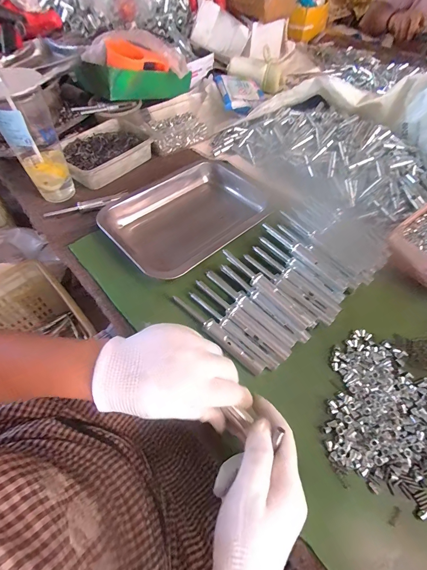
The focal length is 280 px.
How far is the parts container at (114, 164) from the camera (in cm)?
56.8
